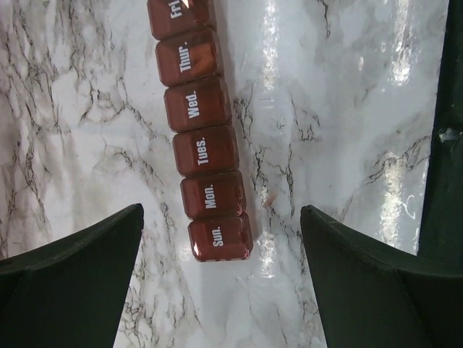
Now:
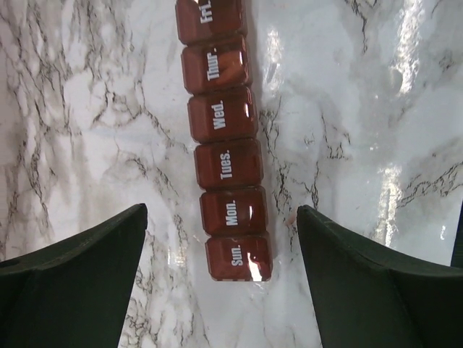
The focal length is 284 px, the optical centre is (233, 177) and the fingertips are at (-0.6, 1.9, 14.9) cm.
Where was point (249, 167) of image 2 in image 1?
[225, 153]
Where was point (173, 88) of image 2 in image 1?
[152, 83]
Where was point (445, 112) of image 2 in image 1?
[406, 89]
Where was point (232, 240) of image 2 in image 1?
[212, 222]
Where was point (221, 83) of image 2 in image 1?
[194, 74]
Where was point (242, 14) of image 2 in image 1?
[209, 8]
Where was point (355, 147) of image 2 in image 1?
[324, 128]
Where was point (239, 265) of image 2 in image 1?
[220, 246]
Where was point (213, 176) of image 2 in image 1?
[191, 163]
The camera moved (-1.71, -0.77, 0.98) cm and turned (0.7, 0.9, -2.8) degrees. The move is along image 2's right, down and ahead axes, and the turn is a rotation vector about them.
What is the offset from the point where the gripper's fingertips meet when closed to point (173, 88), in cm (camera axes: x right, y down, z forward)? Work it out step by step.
Match in image 1: (152, 83)
Lens distortion: small
With the camera's turn undone = (152, 83) rotated by (-0.7, -0.9, 2.8) degrees = (152, 82)
Shift in x = 152 − 173 = -21 px
Pixels from centre = 152 − 233 = -81 px
Depth = (focal length × move right − pixels from centre × move ahead) ÷ shift = (284 × (-1.71) − (-81) × 0.98) ÷ (-21) = (-485.64 − (-79.38)) ÷ (-21) = -406.26 ÷ (-21) = 19.3 cm
Right of the camera = (x − centre x) × depth ÷ focal length = (173 − 233) × 19.3 ÷ 284 = -4.1 cm
Down from the camera = (y − centre y) × depth ÷ focal length = (88 − 177) × 19.3 ÷ 284 = -6.0 cm
From the fingertips = (right, down, depth) − fingertips = (-4.1, -6.0, 19.3) − (-0.6, 1.9, 14.9) = (-3.5, -7.9, 4.4) cm
Would the fingertips close on that exact spot? no
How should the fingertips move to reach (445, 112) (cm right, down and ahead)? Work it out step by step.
Match in image 1: (406, 89)
Lens distortion: small
With the camera's turn undone = (406, 89) rotated by (-0.7, -0.9, 2.8) degrees = (403, 102)
Shift in x = 403 − 445 = -42 px
Pixels from centre = 403 − 233 = 170 px
Depth = (focal length × move right − pixels from centre × move ahead) ÷ shift = (284 × (-1.71) − 170 × 0.98) ÷ (-42) = (-485.64 − 166.6) ÷ (-42) = -652.24 ÷ (-42) = 15.5 cm
Right of the camera ≈ 11.8 cm
Down from the camera ≈ -3.6 cm
From the fingertips = (right, down, depth) − fingertips = (11.8, -3.6, 15.5) − (-0.6, 1.9, 14.9) = (12.4, -5.5, 0.6) cm
Would the fingertips close on that exact spot? no
